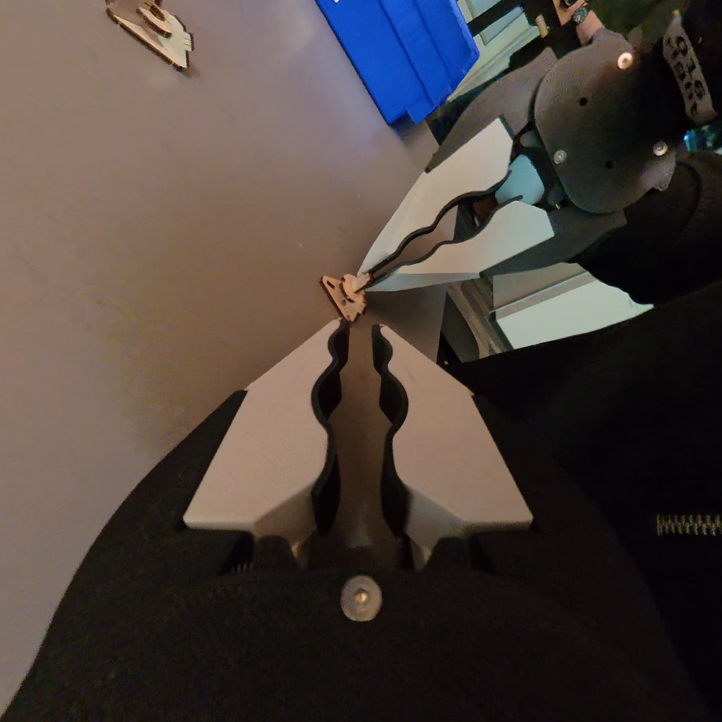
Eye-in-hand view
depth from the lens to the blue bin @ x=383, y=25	13.2 in
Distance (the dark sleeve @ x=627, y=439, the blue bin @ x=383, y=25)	16.3 in
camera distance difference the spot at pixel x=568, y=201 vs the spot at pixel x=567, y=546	4.5 in
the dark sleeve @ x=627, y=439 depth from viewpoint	7.1 in
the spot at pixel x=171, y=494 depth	2.7 in
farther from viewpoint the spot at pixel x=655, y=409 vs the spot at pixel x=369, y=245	the spot at pixel x=369, y=245
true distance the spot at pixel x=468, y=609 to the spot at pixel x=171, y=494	2.2 in
